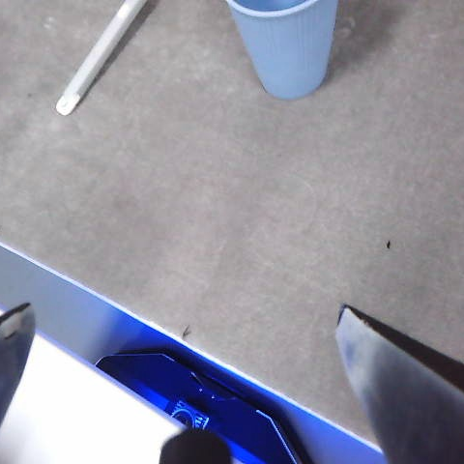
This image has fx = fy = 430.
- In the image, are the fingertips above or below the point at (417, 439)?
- above
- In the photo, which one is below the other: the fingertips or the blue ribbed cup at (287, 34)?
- the fingertips
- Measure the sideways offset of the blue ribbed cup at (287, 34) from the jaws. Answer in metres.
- right by 0.07 metres
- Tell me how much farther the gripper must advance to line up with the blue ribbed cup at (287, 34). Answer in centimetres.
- roughly 21 centimetres
